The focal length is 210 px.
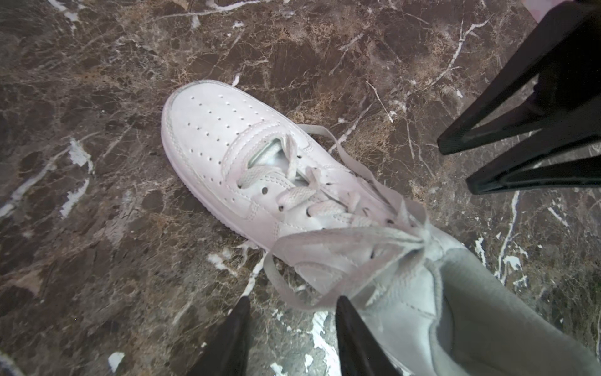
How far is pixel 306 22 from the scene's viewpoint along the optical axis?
0.813ft

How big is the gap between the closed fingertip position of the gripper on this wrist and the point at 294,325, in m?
0.10

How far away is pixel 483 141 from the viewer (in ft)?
0.46

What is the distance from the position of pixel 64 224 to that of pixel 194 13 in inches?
8.24

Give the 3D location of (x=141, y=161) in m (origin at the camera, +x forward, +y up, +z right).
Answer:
(0.173, 0.020, -0.123)

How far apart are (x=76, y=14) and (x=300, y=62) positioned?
20.5 centimetres

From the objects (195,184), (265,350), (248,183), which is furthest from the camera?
(265,350)

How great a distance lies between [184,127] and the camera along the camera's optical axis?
0.14 meters

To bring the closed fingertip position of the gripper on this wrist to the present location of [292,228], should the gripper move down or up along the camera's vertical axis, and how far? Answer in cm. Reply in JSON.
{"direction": "up", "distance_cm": 3.0}

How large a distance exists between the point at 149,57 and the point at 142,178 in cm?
10.6

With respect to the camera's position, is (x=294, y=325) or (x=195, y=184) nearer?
(x=195, y=184)

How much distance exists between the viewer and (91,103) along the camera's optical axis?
17.2cm

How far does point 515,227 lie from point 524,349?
0.718ft

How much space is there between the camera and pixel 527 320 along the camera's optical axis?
0.381 feet

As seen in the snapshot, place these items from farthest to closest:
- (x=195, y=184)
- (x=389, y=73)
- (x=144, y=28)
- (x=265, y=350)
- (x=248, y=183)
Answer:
(x=389, y=73) → (x=144, y=28) → (x=265, y=350) → (x=195, y=184) → (x=248, y=183)

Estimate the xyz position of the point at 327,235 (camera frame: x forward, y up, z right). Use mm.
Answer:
(107, -22, 18)

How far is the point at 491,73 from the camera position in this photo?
0.32 metres

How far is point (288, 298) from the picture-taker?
0.546ft

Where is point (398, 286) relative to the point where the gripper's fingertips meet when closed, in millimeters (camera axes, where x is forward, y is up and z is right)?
(0, 10, 48)

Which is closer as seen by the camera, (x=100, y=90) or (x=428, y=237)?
(x=428, y=237)

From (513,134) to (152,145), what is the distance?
26.5 centimetres

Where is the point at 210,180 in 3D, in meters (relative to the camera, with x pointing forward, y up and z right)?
(0.132, 0.004, -0.051)

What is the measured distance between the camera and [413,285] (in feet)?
0.31

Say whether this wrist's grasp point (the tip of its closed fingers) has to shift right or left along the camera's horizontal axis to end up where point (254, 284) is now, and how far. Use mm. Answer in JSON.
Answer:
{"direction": "left", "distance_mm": 31}

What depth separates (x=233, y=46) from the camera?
216 mm

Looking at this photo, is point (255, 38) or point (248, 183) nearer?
point (248, 183)

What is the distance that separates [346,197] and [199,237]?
0.12 meters
